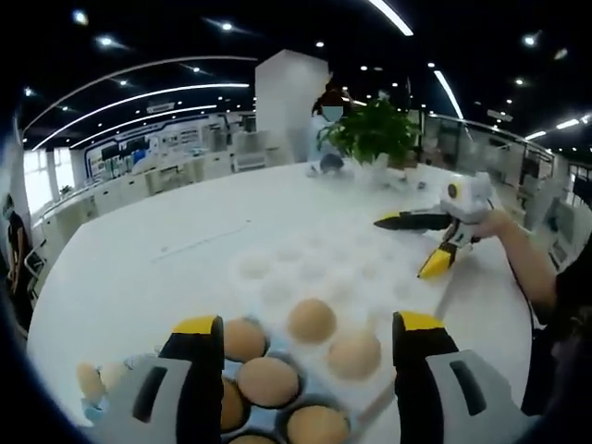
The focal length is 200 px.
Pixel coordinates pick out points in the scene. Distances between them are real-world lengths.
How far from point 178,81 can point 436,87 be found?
19.993ft

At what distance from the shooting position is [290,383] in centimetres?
10.3

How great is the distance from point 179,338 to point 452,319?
27.3cm

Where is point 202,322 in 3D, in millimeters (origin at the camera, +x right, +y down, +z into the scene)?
(-54, 51, 85)

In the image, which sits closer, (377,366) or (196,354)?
(196,354)

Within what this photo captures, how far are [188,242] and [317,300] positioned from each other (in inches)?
12.23

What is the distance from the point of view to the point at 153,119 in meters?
3.702

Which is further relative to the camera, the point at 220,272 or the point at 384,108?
the point at 384,108

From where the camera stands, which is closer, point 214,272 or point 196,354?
point 196,354

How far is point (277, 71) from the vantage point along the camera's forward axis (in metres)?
2.615

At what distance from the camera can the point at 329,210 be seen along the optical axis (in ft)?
1.581

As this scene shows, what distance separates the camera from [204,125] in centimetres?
449.9

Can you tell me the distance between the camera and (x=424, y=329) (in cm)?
7.5

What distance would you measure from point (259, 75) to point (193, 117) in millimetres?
2553

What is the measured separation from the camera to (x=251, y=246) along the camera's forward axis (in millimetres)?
340

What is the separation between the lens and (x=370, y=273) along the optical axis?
0.745 ft

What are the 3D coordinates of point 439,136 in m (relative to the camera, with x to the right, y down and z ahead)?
(3.779, -2.475, 4.040)

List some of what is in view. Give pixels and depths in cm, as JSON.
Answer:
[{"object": "potted plant", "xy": [370, 130], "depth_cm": 57.5}, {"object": "white egg tray", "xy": [277, 267], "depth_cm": 24.1}, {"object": "big white round table", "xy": [138, 260], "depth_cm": 28.5}]
